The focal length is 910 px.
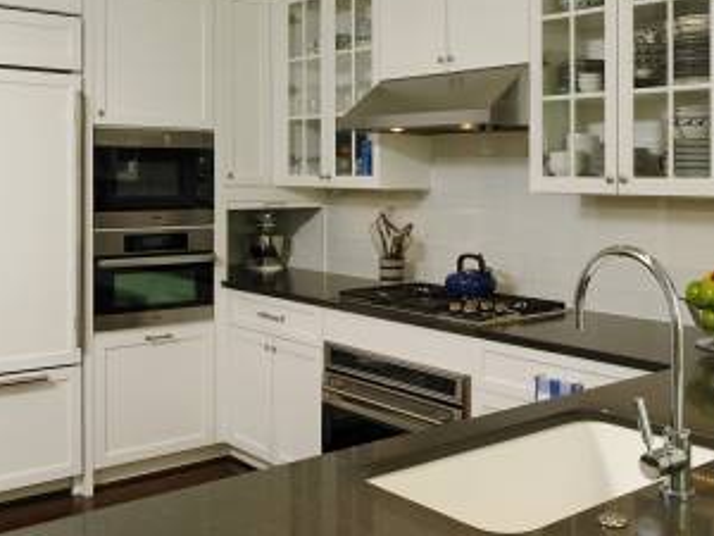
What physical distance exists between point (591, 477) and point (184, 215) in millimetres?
2849

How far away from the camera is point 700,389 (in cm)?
210

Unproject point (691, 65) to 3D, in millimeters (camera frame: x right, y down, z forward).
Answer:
(999, -605, 2603)

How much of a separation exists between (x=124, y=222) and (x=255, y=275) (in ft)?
2.42

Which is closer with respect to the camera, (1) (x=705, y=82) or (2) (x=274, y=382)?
(1) (x=705, y=82)

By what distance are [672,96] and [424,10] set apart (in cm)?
125

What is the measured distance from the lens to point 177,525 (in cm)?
134

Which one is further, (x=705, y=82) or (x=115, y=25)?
(x=115, y=25)

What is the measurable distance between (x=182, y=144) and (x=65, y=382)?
45.0 inches

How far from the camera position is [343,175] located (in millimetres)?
4142

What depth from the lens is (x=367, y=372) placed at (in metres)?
3.54

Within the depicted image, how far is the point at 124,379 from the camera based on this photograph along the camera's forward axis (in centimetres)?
419

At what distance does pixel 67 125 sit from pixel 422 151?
4.83 ft

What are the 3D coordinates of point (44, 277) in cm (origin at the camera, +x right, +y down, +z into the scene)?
(-125, 3, 391)

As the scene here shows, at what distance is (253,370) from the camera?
424cm

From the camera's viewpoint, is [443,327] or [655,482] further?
[443,327]

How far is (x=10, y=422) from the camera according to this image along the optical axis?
12.9ft

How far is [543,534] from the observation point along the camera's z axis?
125 cm

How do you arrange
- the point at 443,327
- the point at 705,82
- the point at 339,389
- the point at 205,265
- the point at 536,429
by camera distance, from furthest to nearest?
the point at 205,265, the point at 339,389, the point at 443,327, the point at 705,82, the point at 536,429

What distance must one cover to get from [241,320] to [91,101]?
1.16 meters

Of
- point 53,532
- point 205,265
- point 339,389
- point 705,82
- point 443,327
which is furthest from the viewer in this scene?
point 205,265

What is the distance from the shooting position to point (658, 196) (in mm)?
2906

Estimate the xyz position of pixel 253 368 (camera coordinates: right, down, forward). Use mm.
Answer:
(-455, 446, 4243)
